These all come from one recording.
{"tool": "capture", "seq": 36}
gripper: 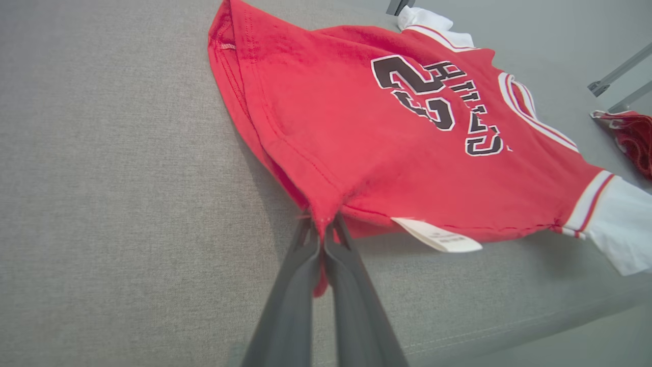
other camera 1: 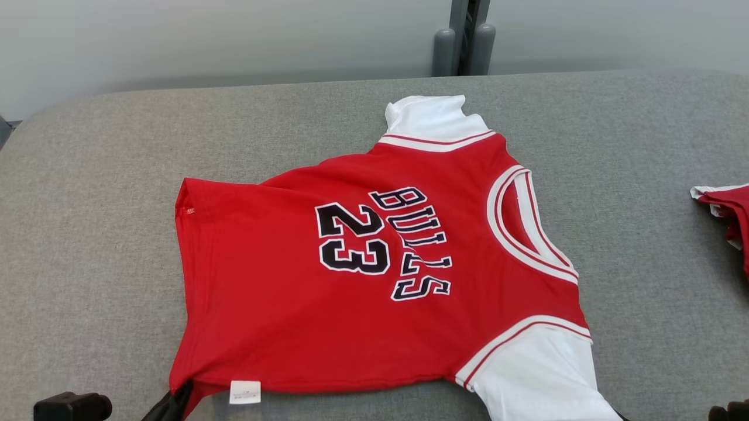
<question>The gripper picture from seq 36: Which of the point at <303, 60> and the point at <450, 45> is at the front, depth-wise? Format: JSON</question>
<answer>{"result": "point at <303, 60>"}</answer>
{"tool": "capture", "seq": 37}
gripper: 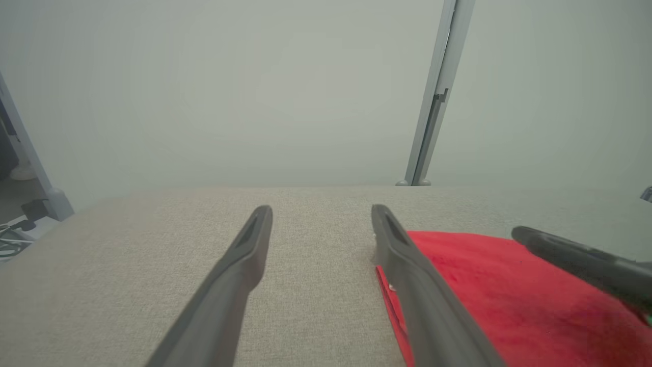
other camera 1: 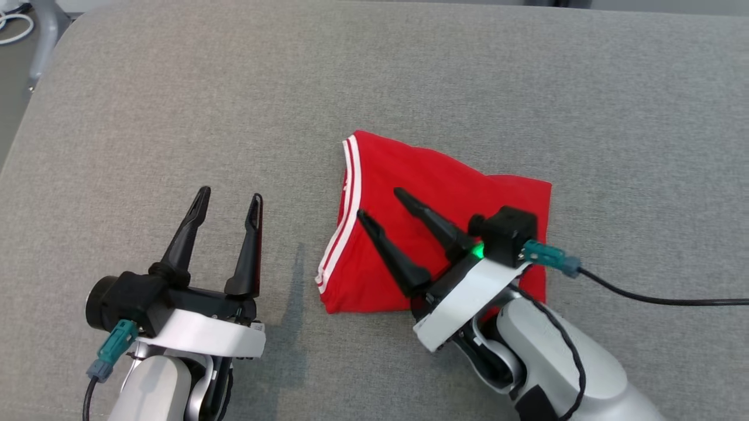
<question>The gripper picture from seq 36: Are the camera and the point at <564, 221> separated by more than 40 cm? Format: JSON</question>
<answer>{"result": false}</answer>
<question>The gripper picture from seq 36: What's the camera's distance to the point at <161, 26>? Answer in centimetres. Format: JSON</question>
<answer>{"result_cm": 25.1}</answer>
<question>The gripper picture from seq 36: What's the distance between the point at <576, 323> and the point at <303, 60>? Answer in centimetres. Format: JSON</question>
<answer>{"result_cm": 38.7}</answer>
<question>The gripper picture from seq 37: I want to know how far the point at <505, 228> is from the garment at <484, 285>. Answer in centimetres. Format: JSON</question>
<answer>{"result_cm": 17.0}</answer>
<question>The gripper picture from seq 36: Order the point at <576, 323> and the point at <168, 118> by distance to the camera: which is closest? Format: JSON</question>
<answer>{"result": "point at <168, 118>"}</answer>
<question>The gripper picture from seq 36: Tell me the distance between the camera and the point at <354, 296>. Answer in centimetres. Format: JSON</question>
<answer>{"result_cm": 6.5}</answer>
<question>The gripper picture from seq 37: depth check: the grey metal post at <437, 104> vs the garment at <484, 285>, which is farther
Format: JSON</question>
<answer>{"result": "grey metal post"}</answer>
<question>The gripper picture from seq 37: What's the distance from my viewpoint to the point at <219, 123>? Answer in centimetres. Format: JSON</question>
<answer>{"result_cm": 59.6}</answer>
